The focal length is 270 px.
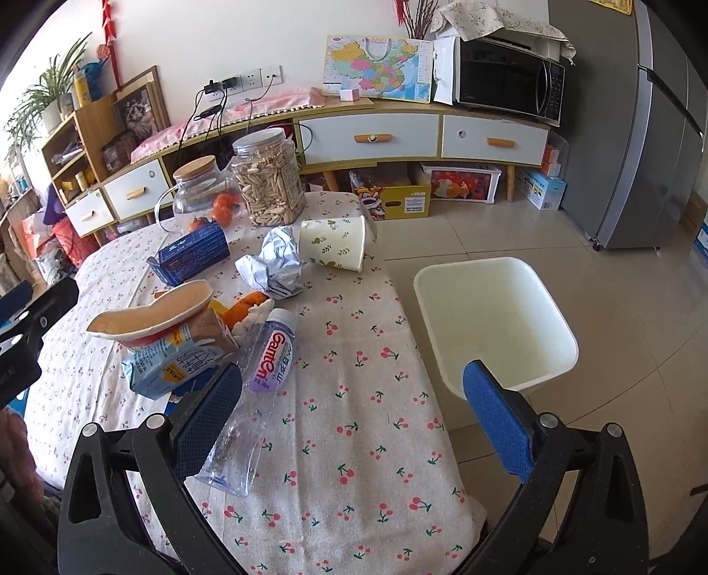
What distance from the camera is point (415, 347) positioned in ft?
0.91

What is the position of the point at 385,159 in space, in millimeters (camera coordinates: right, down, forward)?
(111, -460, 887)

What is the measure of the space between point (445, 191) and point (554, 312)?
2.682 feet

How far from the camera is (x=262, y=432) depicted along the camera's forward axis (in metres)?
0.22

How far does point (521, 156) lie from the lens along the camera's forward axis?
0.85 m

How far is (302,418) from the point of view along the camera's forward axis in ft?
0.74

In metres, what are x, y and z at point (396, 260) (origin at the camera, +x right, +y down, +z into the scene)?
(0.131, -0.087, 0.834)

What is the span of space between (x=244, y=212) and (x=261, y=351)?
35.9 cm

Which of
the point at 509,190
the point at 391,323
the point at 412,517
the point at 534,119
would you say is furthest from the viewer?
the point at 509,190

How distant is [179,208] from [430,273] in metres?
0.45

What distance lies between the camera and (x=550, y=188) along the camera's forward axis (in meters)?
0.93

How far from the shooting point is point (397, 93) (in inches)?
32.73

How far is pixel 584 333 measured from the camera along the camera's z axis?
0.58m

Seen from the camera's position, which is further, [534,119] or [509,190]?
[509,190]

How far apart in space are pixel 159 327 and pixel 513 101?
3.634 ft

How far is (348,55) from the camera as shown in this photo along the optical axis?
769 mm

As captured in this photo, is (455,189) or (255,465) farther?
(455,189)
